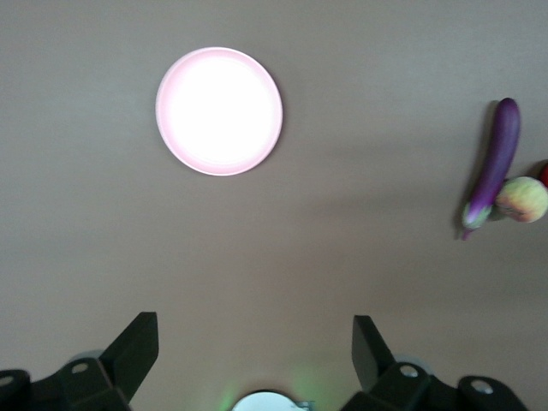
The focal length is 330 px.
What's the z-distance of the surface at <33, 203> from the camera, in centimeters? 58.0cm from the camera.
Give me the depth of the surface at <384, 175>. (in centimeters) 59.1cm.
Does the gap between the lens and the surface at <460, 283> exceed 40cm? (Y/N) Y
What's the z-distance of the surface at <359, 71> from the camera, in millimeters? Depth: 543mm.
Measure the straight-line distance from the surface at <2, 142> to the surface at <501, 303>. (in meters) ~0.971m
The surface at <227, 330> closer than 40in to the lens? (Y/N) Y
